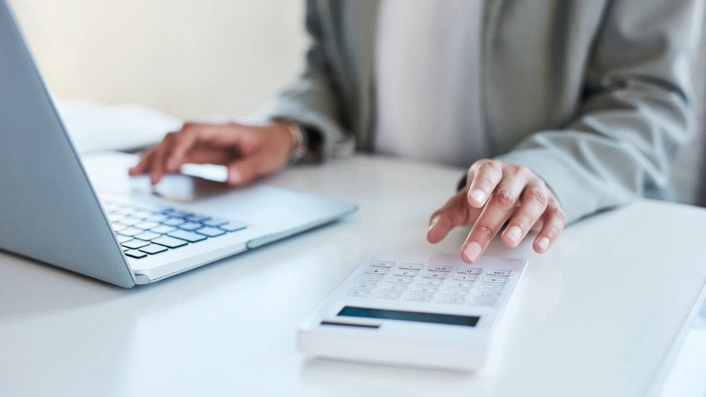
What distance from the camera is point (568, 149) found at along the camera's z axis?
78 cm

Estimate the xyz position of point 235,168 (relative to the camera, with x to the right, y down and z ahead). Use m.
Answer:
(-0.13, -0.03, 0.82)

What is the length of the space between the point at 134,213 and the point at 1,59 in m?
0.25

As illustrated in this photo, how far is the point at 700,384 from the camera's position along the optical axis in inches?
17.2

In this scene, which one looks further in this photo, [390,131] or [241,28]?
[241,28]

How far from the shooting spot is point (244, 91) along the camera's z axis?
2.06 meters

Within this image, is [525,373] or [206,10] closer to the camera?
[525,373]

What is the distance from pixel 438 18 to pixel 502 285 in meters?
0.62

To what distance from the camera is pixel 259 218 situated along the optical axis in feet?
2.22

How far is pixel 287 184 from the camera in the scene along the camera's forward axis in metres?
0.88

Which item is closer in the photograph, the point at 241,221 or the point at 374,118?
the point at 241,221

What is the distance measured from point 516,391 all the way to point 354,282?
0.49ft

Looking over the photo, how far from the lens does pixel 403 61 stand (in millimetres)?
1061

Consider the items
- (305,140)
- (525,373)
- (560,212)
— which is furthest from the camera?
(305,140)

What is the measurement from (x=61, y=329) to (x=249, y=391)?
15cm

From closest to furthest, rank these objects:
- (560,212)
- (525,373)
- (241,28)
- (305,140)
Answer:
(525,373), (560,212), (305,140), (241,28)

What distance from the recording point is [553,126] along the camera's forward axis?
97 centimetres

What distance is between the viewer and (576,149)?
0.78 metres

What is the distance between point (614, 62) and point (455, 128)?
236 mm

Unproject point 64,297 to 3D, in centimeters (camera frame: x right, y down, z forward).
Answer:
(-21, 7, 52)

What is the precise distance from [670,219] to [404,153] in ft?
1.49

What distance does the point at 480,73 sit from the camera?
3.17ft

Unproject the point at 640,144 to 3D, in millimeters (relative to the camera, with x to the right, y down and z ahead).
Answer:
(330, -62, 844)
